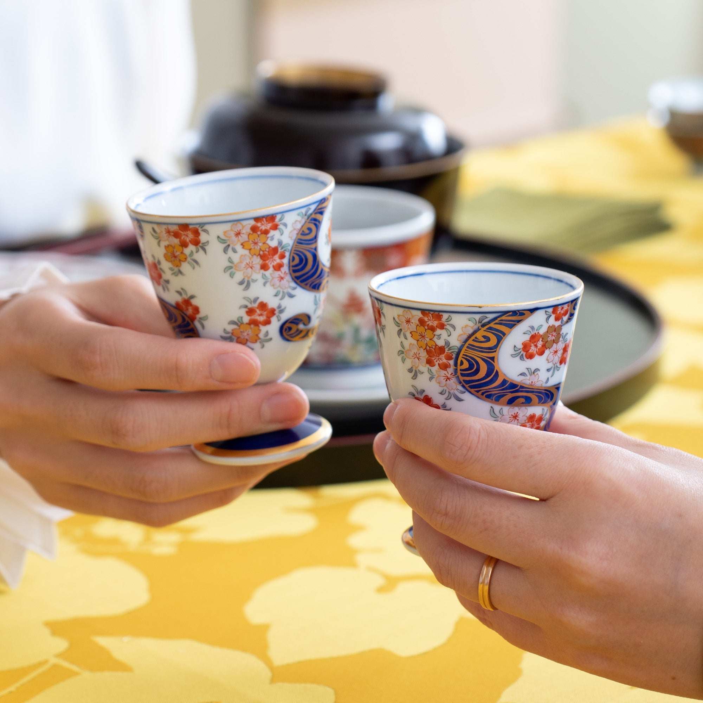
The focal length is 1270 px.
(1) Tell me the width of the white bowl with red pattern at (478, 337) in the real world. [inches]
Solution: Maybe 2.1in.
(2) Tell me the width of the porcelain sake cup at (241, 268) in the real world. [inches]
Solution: Maybe 2.1in.
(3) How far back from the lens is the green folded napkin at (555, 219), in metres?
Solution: Roughly 0.738m from the viewpoint.
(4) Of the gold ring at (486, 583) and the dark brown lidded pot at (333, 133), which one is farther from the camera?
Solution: Looks like the dark brown lidded pot.
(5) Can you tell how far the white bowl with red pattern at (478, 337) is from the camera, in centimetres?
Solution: Roughly 33.9cm.
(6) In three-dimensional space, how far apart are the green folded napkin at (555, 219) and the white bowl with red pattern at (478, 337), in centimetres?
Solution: The distance is about 41.4cm.
